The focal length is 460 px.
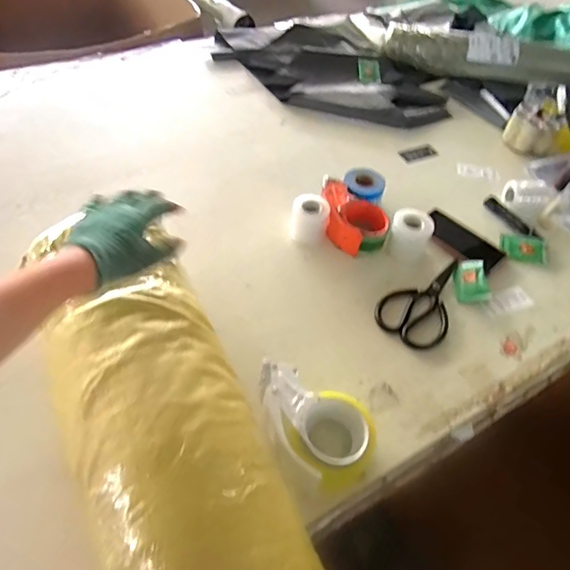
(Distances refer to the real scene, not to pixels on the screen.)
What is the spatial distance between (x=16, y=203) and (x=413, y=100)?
3.043 ft

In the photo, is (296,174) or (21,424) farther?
(296,174)

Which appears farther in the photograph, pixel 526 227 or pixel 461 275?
pixel 526 227

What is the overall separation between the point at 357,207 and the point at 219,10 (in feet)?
3.562

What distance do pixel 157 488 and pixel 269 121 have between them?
883 mm

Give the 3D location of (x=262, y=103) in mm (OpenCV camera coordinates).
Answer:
(-54, -443, 1132)

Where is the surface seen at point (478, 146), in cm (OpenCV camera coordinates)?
(45.3, -32.4, 108.4)

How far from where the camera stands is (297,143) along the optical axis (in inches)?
40.63

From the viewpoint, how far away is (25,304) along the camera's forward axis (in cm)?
37.0

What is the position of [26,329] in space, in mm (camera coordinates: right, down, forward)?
(-211, 37, 380)

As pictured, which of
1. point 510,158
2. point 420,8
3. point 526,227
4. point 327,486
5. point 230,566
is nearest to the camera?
point 230,566

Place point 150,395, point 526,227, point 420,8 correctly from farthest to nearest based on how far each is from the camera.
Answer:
point 420,8 > point 526,227 > point 150,395

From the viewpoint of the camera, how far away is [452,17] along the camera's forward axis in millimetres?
1417

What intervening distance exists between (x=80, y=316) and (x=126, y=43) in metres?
1.081

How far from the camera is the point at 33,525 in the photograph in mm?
508

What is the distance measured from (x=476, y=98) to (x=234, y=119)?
2.183 ft

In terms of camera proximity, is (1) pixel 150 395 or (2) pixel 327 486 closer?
(1) pixel 150 395

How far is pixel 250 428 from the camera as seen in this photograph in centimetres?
47.4

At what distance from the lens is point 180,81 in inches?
46.11

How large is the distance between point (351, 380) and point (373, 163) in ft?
1.742

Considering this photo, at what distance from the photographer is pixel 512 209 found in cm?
91.0

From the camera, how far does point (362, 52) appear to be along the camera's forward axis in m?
1.264

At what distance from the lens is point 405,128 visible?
1.101m
